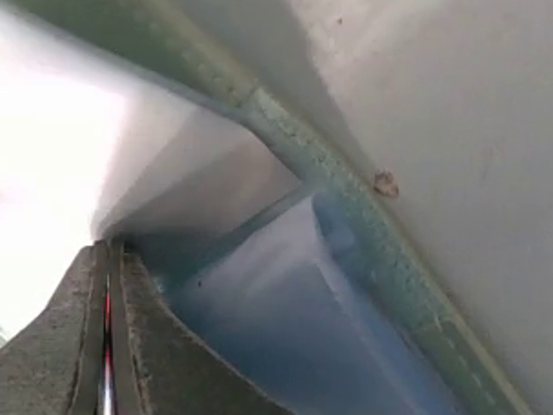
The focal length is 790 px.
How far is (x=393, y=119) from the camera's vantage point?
0.114 meters

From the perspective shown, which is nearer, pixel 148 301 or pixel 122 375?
pixel 122 375

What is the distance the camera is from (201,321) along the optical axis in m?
0.139

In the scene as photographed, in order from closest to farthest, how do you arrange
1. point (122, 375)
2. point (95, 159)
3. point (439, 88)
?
point (122, 375) → point (439, 88) → point (95, 159)

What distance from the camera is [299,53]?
116mm

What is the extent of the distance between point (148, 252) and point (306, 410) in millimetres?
38

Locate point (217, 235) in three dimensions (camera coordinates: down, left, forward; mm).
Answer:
(5, 10, 134)

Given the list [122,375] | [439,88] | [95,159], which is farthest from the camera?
[95,159]

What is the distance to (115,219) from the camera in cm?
14.0

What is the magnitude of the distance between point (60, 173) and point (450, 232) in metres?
0.066

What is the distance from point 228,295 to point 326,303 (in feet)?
0.059

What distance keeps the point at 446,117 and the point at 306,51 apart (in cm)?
2.1

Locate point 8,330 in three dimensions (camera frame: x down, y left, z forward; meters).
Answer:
(0.028, 0.061, 0.171)

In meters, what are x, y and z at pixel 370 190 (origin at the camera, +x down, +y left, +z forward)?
(-0.003, -0.013, 0.121)

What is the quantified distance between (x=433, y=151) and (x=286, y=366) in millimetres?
45

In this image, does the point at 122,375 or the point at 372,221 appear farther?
the point at 372,221

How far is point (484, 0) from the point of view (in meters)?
0.102

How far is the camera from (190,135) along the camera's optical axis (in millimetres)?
125

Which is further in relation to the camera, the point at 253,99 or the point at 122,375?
the point at 253,99

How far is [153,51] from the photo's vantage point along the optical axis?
12.3 cm

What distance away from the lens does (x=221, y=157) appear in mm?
126

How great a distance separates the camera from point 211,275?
0.136 metres
